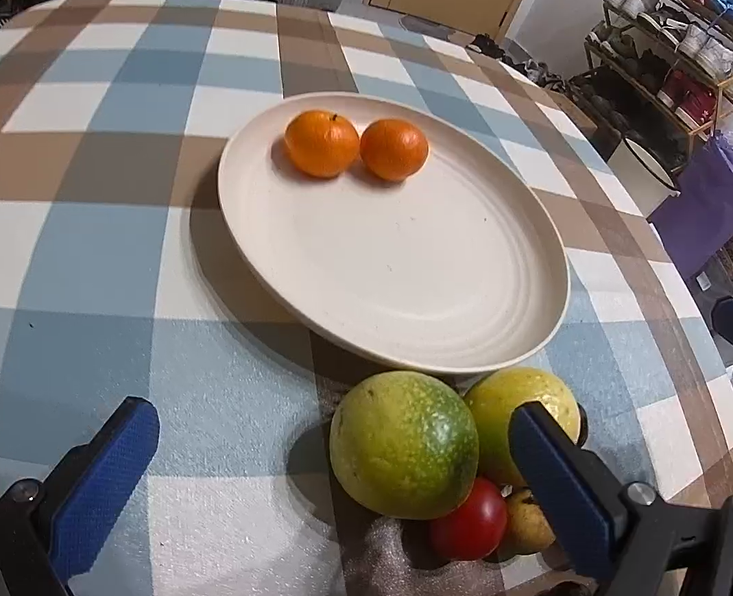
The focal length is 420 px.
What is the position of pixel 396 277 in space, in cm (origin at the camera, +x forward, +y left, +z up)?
(22.4, -1.6, 1.1)

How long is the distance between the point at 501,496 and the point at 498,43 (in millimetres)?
3082

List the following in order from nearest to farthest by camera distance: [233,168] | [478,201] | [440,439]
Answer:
[440,439]
[233,168]
[478,201]

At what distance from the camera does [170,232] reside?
0.659 ft

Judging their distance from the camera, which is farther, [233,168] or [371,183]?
[371,183]

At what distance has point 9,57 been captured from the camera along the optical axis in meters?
0.24

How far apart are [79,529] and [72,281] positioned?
148mm

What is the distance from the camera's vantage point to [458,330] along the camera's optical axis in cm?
21.8

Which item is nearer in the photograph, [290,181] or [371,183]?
[290,181]

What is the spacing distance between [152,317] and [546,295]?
21.7 cm

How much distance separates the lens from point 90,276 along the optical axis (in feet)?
0.56

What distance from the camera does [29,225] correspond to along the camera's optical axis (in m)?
0.17

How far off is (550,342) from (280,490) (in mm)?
179

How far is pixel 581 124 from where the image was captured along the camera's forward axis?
143.3cm

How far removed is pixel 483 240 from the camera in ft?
0.87

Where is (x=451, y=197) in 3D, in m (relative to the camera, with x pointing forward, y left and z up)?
(0.279, -0.059, 0.068)

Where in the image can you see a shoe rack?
[681,36]

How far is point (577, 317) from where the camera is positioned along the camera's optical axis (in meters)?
0.27
